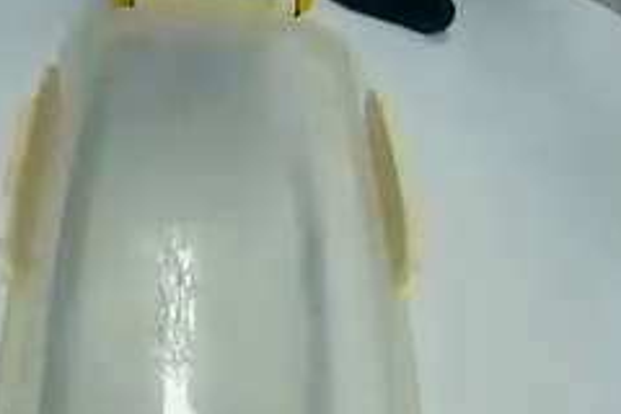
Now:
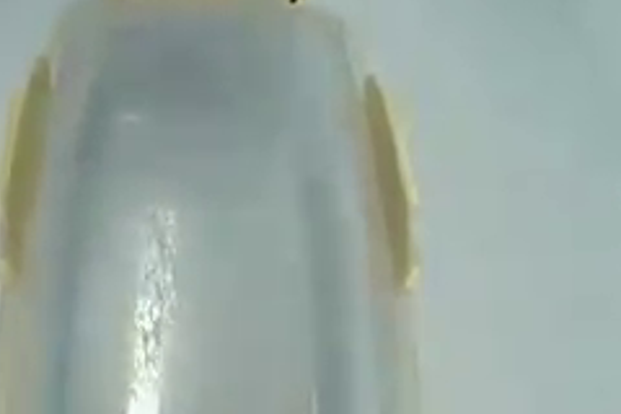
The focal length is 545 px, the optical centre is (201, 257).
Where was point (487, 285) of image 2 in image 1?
out of view
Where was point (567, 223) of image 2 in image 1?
out of view
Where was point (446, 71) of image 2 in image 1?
[508, 403]
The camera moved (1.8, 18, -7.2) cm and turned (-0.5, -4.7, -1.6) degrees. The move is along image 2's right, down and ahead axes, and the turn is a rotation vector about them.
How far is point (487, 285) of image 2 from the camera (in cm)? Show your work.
In image 1: out of view, so can't triangulate
Depth by eye: about 22.5 cm
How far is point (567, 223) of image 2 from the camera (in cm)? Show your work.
In image 1: out of view, so can't triangulate
Depth by eye: about 24.5 cm
